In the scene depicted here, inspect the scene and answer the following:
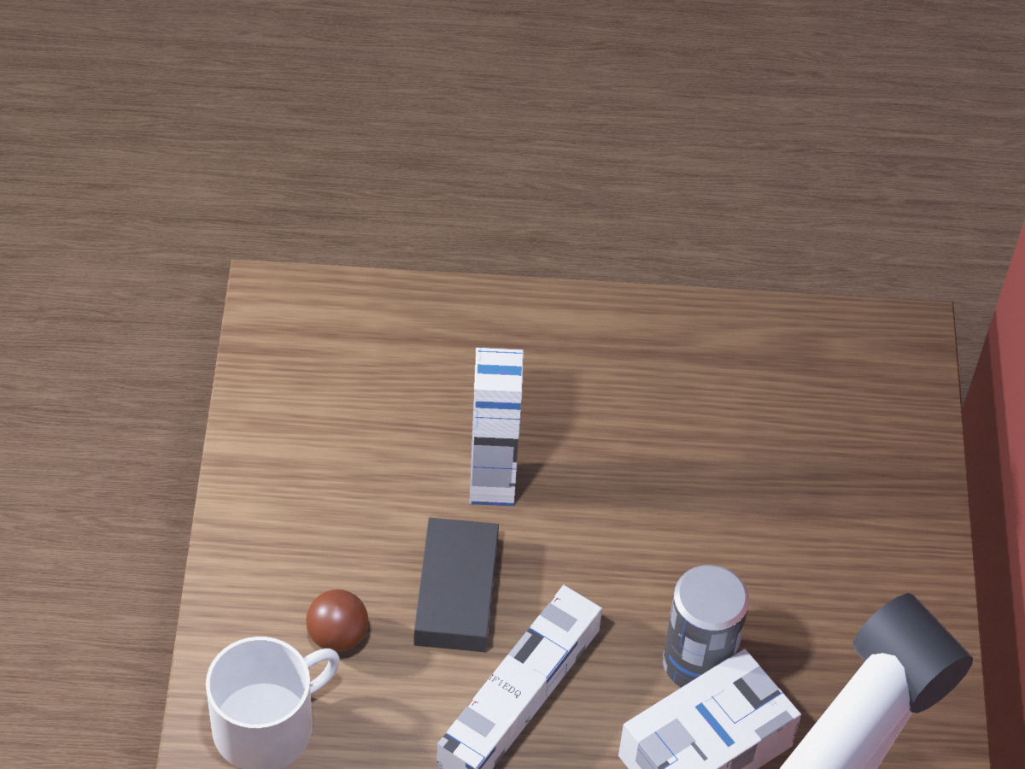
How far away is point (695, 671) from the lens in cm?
212.9

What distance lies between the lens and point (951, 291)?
11.535 ft

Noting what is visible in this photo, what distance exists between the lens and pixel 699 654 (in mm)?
2105

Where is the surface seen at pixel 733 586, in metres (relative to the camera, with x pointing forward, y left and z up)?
(2.089, -0.194, -0.177)

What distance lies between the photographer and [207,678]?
2060 millimetres

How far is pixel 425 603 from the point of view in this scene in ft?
7.135

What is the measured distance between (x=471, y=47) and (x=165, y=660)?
1.181 m

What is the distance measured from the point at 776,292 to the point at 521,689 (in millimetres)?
559

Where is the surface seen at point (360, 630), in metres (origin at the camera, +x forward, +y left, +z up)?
(2.145, 0.137, -0.221)

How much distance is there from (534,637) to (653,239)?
1491 millimetres

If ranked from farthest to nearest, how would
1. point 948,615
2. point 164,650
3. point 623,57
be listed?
point 623,57, point 164,650, point 948,615

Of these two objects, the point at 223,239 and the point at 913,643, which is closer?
the point at 913,643

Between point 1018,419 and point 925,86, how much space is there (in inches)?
60.07

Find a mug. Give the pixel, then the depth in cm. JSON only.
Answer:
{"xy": [264, 701], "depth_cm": 213.8}

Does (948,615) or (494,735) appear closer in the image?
(494,735)

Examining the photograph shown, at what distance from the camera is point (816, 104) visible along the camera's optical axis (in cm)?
372.7

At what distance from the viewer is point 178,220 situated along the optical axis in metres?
3.540

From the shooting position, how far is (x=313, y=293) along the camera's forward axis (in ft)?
7.934
